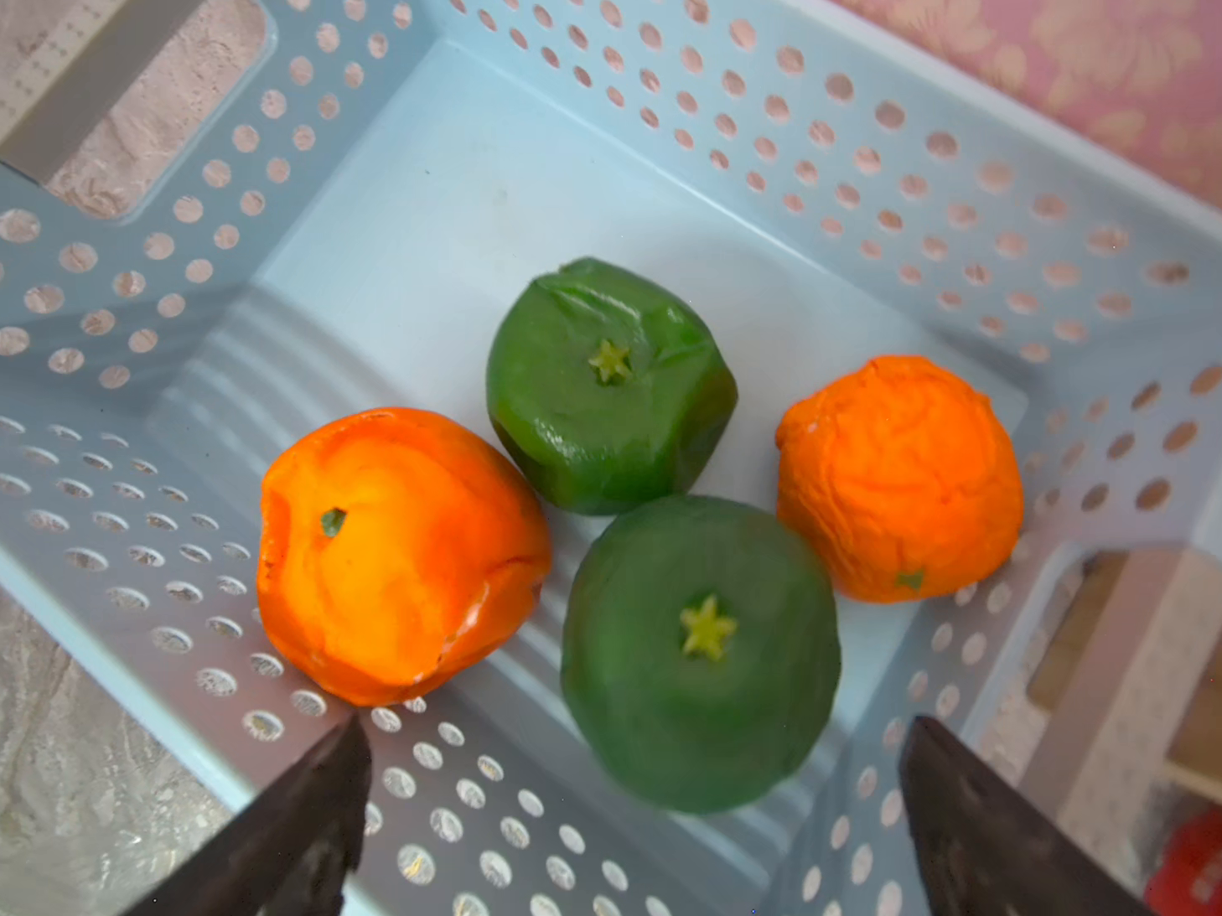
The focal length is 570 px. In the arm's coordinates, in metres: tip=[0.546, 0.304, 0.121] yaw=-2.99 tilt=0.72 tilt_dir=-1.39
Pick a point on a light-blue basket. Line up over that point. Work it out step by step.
Light-blue basket: at (825, 145)
Spot straight below the gripper: (633, 713)
Error right in the picture ≈ 0.058 m
Error up in the picture ≈ 0.146 m
Picture right, in the arm's axes = (cos(yaw), sin(yaw)) = (cos(-2.99), sin(-2.99)) = (-0.989, -0.151)
Picture up, in the arm's axes = (-sin(yaw), cos(yaw)) = (0.151, -0.989)
Move = error right × picture right + error up × picture up = 0.058 × (-0.989, -0.151) + 0.146 × (0.151, -0.989) = (-0.035, -0.153) m
Target = tip + move = (0.546, 0.304) + (-0.035, -0.153) = (0.511, 0.151) m
Distance to move = √((-0.035)² + (-0.153)²) = 0.157 m
Already lined up (within 0.02 m)? 0.157 ≥ 0.02, so no
